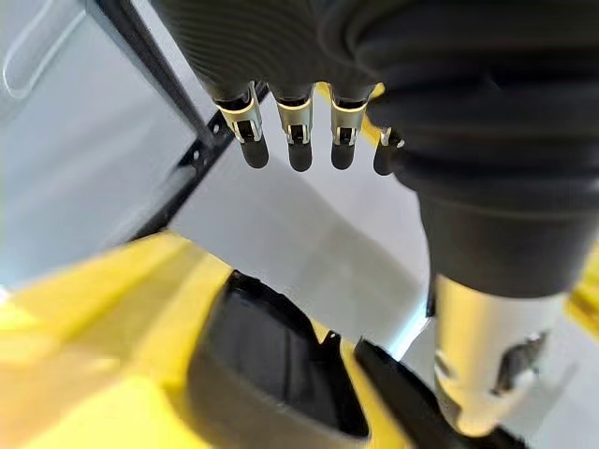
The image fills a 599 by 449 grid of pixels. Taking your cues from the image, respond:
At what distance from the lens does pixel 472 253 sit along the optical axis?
0.062 meters

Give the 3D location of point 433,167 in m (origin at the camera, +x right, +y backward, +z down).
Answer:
(0.026, -0.061, -0.015)

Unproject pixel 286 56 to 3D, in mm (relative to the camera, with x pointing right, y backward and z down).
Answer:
(-5, -77, -48)

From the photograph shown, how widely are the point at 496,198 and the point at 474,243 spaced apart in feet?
0.036

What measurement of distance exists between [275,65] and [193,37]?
0.022 metres

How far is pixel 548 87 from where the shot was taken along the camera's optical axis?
4.4 centimetres

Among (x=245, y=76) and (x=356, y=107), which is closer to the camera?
(x=245, y=76)

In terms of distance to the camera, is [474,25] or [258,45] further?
[258,45]

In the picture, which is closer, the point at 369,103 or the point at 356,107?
the point at 369,103

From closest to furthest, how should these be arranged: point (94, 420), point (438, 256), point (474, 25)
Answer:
point (474, 25) < point (438, 256) < point (94, 420)

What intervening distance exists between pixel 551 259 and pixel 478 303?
17mm

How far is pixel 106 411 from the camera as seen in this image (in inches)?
5.22

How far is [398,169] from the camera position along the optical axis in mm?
69

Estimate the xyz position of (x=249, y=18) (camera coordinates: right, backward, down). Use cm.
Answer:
(-1.3, -6.8, -5.1)

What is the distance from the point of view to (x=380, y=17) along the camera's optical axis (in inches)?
2.01

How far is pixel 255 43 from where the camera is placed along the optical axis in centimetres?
7.5

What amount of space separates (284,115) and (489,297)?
0.467 feet

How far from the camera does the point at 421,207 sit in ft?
0.229

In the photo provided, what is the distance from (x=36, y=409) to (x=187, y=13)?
154 millimetres

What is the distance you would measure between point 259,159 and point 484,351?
0.155 m

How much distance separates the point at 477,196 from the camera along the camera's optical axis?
0.180ft

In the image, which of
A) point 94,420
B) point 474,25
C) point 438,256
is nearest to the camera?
point 474,25

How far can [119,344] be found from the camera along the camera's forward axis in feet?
0.527
